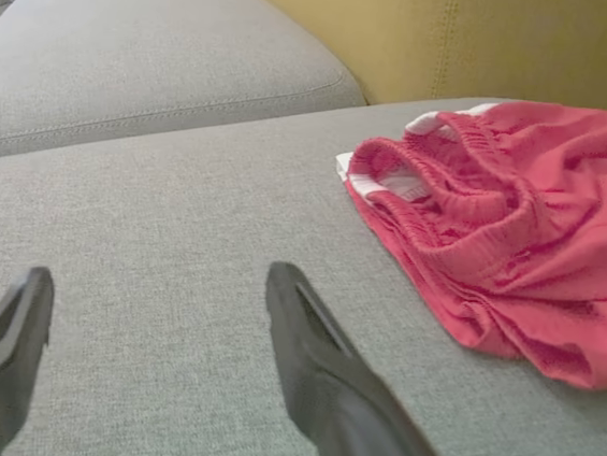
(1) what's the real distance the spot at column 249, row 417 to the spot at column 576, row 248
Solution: ~135 mm
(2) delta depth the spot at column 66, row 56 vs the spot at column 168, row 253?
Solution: ~365 mm
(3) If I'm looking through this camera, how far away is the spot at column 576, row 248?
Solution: ~226 mm
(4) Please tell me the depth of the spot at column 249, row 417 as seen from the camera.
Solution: ~184 mm
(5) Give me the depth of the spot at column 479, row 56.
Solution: ~564 mm
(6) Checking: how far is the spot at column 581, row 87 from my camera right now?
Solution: ~601 mm
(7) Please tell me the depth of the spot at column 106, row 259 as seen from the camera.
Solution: ~246 mm
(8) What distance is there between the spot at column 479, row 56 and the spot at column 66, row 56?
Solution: ~459 mm
